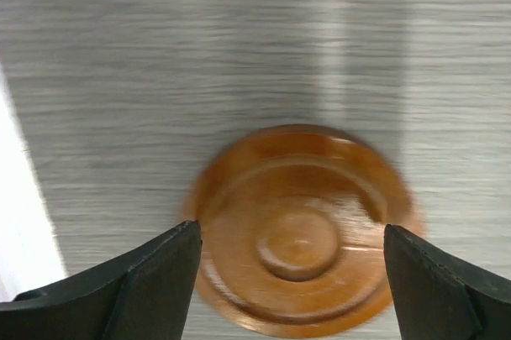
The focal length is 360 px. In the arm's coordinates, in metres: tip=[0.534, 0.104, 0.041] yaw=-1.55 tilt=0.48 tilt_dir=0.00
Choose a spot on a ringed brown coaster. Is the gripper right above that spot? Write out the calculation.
Ringed brown coaster: pixel (298, 195)
Spot straight below the gripper: (291, 216)
Offset right in the picture ~ 0.003 m
Offset up in the picture ~ 0.010 m
Picture right, in the arm's axes = (cos(yaw), sin(yaw)) = (cos(-1.55), sin(-1.55)) = (0.021, -1.000)
Picture up, in the arm's axes = (-sin(yaw), cos(yaw)) = (1.000, 0.021)
Move = offset right * picture right + offset up * picture up = 0.003 * (0.021, -1.000) + 0.010 * (1.000, 0.021) = (0.010, -0.003) m
New position = tip + move = (0.534, 0.104) + (0.010, -0.003) = (0.544, 0.101) m
Length of the move = sqrt(0.010**2 + (-0.003)**2) = 0.010 m
Lined up (within 0.02 m)? 0.010 < 0.02, so yes
